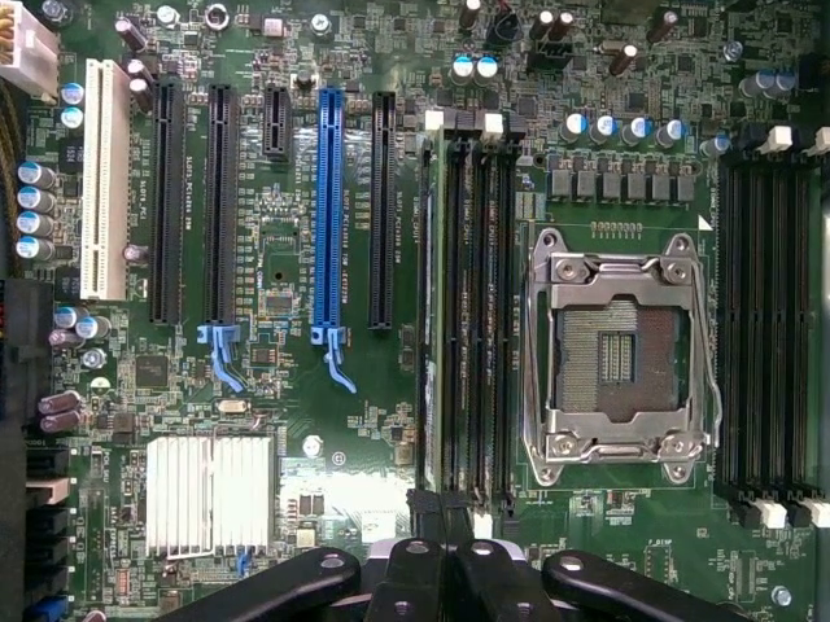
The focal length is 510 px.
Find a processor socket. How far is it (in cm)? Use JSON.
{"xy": [616, 350], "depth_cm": 20.9}
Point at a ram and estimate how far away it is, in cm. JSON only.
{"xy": [438, 324], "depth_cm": 17.9}
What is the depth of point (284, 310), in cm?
20.2
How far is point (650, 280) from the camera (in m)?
0.206
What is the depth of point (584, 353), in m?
0.208
